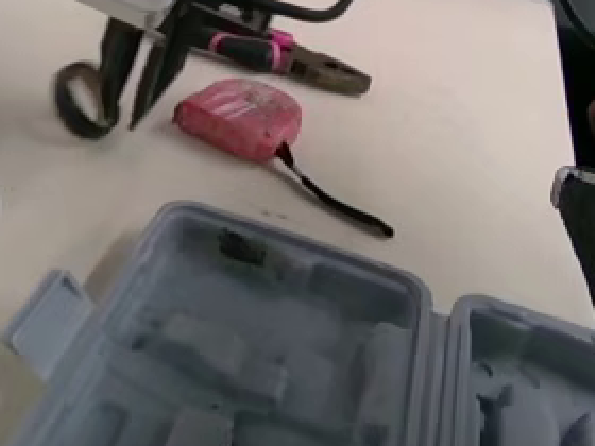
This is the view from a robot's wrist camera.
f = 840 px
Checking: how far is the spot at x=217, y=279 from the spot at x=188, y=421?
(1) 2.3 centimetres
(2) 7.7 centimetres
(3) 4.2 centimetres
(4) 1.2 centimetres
(2)
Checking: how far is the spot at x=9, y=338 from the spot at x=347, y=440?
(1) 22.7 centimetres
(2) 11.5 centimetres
(2)
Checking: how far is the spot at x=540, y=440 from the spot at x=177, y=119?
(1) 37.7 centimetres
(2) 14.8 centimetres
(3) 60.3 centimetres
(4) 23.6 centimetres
(4)
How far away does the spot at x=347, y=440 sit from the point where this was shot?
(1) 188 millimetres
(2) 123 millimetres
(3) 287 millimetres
(3)
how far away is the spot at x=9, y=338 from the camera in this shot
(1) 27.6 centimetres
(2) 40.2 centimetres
(1)
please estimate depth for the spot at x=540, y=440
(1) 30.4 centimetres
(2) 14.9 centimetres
(1)
